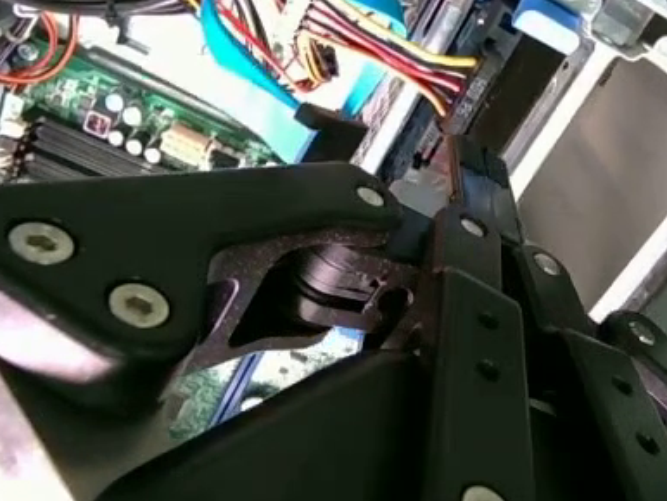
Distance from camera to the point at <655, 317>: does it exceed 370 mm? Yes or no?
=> No
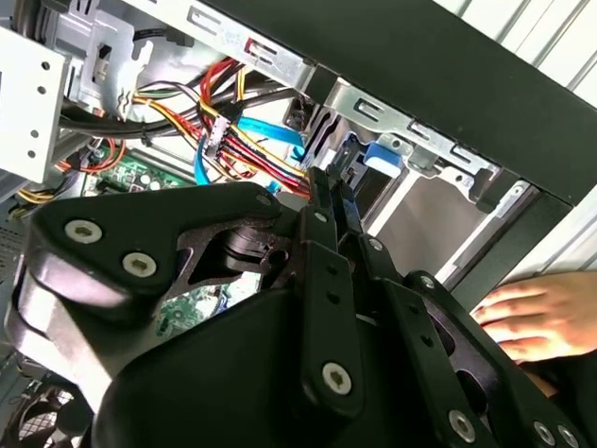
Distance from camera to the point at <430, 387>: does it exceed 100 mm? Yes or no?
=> No
